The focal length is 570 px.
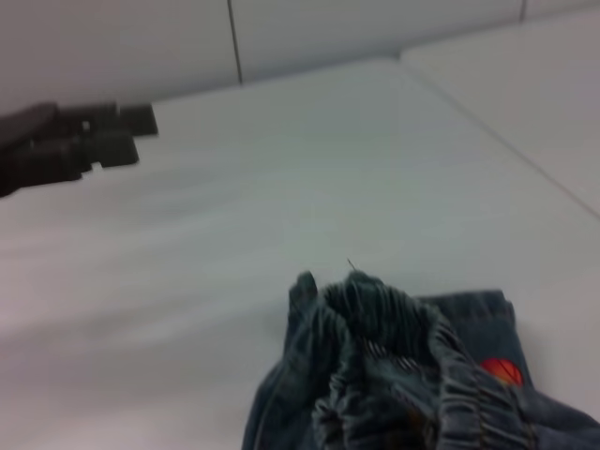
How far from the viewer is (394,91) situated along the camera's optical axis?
64.9 centimetres

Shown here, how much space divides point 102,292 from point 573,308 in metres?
0.34

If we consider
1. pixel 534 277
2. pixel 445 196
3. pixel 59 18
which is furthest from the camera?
pixel 59 18

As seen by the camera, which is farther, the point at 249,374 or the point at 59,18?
the point at 59,18

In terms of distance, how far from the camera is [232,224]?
48.4 centimetres

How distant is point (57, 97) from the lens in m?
0.64

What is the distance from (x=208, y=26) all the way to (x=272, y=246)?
312 mm

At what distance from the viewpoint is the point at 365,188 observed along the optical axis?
51.1 cm

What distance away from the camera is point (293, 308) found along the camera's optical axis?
379mm

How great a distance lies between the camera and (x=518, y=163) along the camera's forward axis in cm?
52.5

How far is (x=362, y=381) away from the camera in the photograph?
0.989ft

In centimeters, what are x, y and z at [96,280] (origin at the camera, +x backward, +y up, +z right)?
(-44.2, -4.2, -16.2)

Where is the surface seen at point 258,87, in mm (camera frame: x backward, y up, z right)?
(-676, 165, -56)

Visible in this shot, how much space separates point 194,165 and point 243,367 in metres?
0.25

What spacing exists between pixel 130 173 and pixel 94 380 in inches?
9.34

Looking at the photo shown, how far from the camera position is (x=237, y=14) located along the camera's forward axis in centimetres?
64.3

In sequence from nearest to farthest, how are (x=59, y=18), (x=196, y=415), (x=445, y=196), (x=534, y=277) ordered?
1. (x=196, y=415)
2. (x=534, y=277)
3. (x=445, y=196)
4. (x=59, y=18)

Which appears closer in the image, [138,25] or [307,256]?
[307,256]

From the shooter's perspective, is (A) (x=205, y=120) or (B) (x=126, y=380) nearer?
(B) (x=126, y=380)

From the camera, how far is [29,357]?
39.0 cm

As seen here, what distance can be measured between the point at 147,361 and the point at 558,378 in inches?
10.30

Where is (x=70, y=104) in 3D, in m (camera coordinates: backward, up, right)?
(-0.652, 0.139, -0.267)

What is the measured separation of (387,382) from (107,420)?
0.574ft
